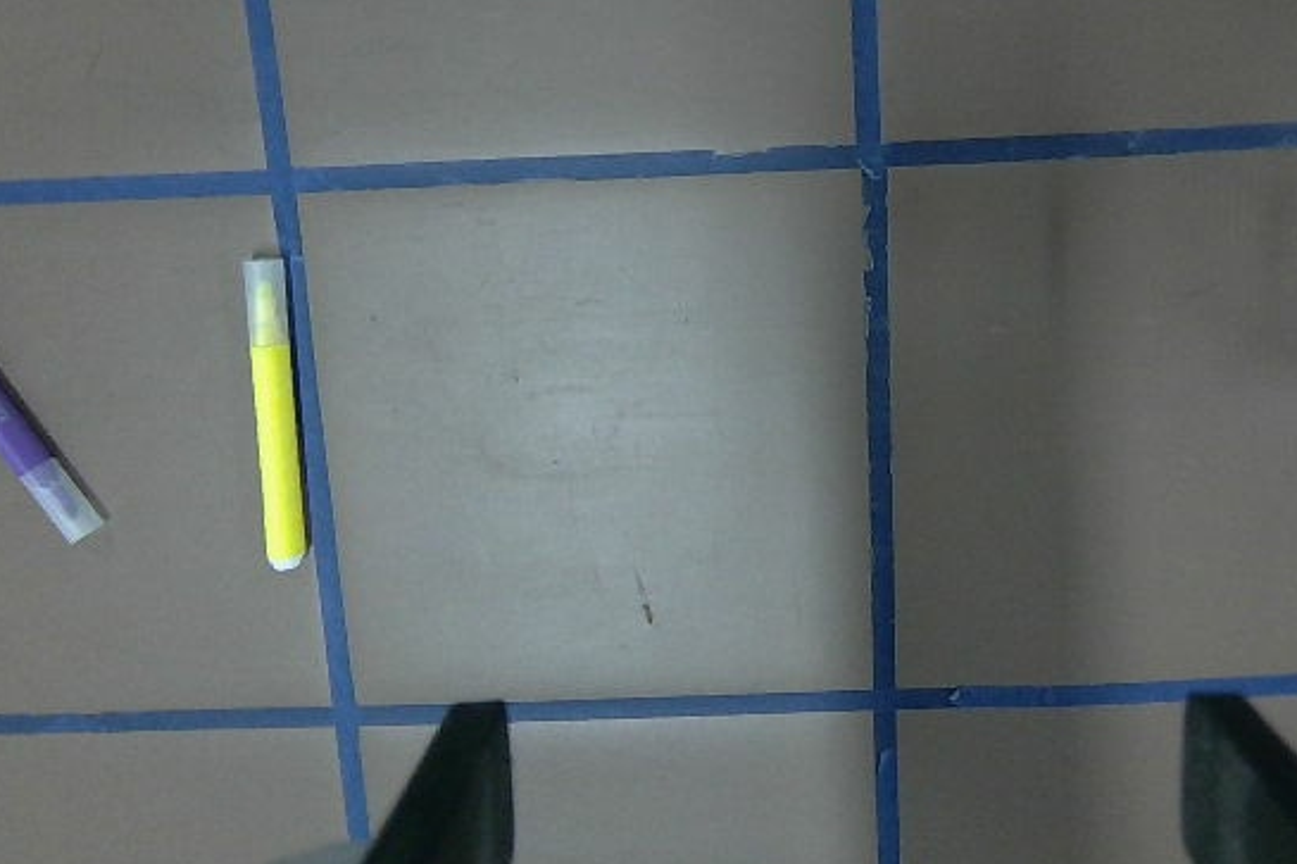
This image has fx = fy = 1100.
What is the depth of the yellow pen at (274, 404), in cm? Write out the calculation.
Real size: about 13.3 cm
Endpoints: (263, 259), (288, 570)
Apparent size = sqrt((288 - 263)^2 + (570 - 259)^2) = 312 px
Depth = focal length * real size / apparent size = 1100 * 13.3 / 312 = 46.9 cm
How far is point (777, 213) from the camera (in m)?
0.451
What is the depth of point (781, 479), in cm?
47.3
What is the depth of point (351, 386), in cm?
46.8
